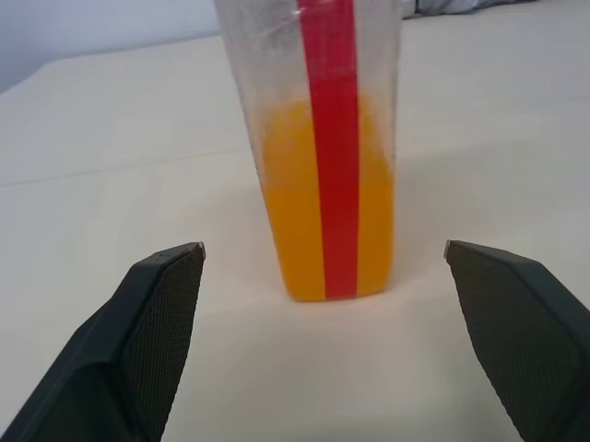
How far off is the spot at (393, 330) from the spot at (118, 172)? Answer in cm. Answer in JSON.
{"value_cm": 20.8}
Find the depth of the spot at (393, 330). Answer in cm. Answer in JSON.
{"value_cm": 12.4}
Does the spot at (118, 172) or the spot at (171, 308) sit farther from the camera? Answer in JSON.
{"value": "spot at (118, 172)"}
